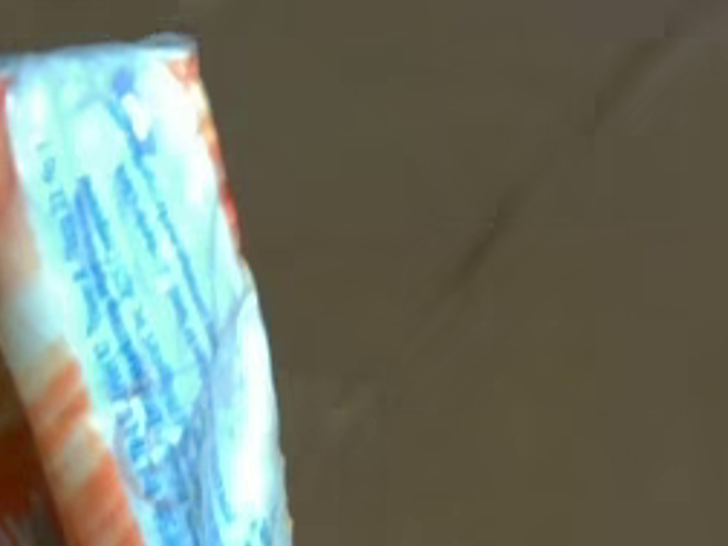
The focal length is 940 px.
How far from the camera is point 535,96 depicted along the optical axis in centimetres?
23.3

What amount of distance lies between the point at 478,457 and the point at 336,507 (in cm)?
5.5

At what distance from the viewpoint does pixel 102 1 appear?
20.6cm

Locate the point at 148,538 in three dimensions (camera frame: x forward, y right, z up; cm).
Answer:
(7.3, -1.7, -2.2)

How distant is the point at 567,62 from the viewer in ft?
0.747

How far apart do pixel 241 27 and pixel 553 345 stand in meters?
0.135

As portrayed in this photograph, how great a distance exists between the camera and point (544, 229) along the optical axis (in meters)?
0.260

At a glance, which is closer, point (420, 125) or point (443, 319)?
point (420, 125)

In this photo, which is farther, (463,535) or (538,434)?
(463,535)

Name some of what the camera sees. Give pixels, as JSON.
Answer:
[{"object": "orange-and-white Kleenex tissue pack", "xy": [36, 403]}]

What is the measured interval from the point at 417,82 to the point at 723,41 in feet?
0.216

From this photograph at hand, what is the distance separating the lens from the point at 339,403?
301mm

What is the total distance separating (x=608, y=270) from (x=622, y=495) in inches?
4.29

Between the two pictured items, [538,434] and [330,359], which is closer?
[330,359]

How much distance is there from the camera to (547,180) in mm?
249

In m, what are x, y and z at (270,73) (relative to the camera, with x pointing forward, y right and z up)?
(0.222, -0.022, 0.046)

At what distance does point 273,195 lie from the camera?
0.245m

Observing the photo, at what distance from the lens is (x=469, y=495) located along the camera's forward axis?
0.338 metres
